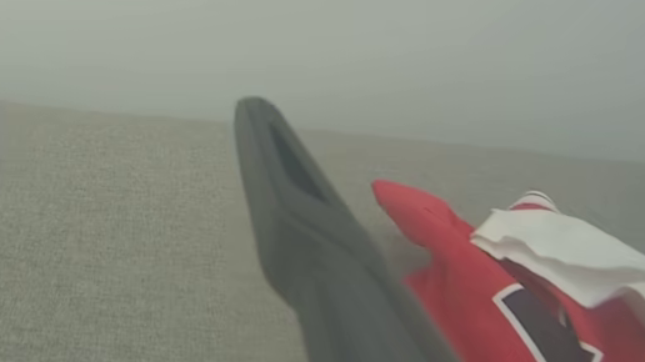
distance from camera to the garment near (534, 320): 10.4 in.
